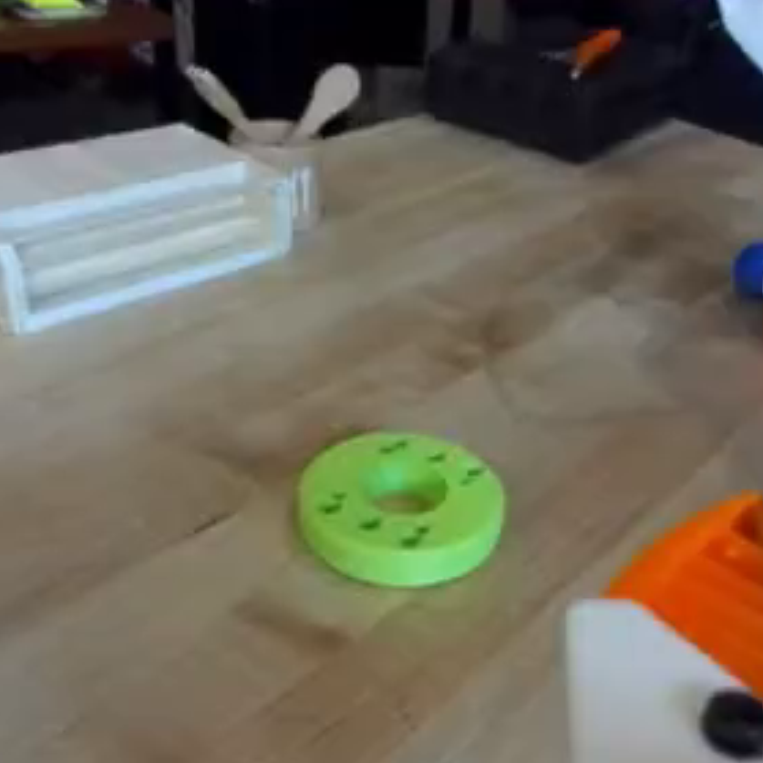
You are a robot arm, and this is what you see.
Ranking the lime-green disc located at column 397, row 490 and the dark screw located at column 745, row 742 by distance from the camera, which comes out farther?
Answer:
the lime-green disc
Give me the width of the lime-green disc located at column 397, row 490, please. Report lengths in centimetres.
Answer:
8.6 centimetres
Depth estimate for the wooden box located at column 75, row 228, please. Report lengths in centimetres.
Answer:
56.0 centimetres
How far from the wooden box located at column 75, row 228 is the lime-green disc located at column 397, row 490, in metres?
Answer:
0.266 metres
